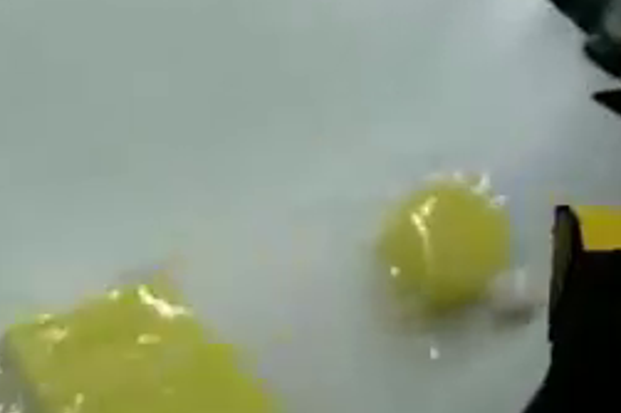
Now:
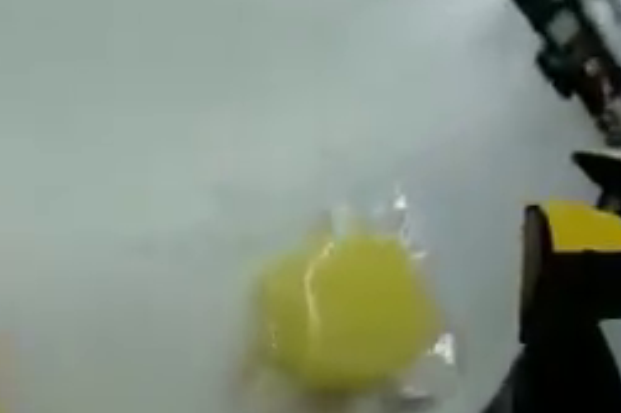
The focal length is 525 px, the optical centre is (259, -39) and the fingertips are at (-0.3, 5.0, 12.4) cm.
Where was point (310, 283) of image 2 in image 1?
[417, 218]
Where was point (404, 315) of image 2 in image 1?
[492, 240]
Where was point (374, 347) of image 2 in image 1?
[478, 266]
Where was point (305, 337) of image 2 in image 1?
[421, 261]
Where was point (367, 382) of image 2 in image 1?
[476, 295]
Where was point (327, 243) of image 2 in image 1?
[424, 192]
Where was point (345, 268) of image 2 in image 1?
[443, 209]
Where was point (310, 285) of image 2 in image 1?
[418, 220]
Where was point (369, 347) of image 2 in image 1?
[474, 265]
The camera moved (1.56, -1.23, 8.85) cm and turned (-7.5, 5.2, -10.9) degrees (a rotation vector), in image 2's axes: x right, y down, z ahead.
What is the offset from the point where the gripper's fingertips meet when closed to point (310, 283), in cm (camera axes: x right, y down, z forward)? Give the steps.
Same point in image 1: (417, 218)
Lens distortion: noticeable, but triangulation still works here
Corrected for the turn = (417, 218) rotated by (7.5, -5.2, 10.9) degrees = (318, 153)
Disparity in y = 153 - 283 = -130 px
Pixels from centre = 153 - (-39) = 192 px
Depth = (focal length * move down - pixels from centre * move ahead) / disparity = (525 * (-1.23) - 192 * 8.85) / (-130) = (-645.75 - 1699.2) / (-130) = -2344.95 / (-130) = 18.0 cm
Right of the camera: about 2.0 cm
Down from the camera: about 12.8 cm
Offset = (right, down, depth) - fingertips = (2.0, 12.8, 18.0) - (-0.3, 5.0, 12.4) = (2.3, 7.8, 5.6) cm
If I closed now, would that point be between the fingertips? no
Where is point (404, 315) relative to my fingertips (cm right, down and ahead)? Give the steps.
Same point in image 1: (492, 240)
Lens distortion: noticeable, but triangulation still works here
Corrected for the turn = (492, 240) rotated by (7.5, -5.2, 10.9) degrees = (380, 181)
Disparity in y = 181 - 315 = -134 px
Pixels from centre = 181 - (-39) = 220 px
Depth = (focal length * move down - pixels from centre * move ahead) / disparity = (525 * (-1.23) - 220 * 8.85) / (-134) = (-645.75 - 1947) / (-134) = -2592.75 / (-134) = 19.3 cm
Right of the camera: about 6.6 cm
Down from the camera: about 16.1 cm
Offset = (right, down, depth) - fingertips = (6.6, 16.1, 19.3) - (-0.3, 5.0, 12.4) = (6.9, 11.1, 6.9) cm
If I closed now, would that point be between the fingertips? no
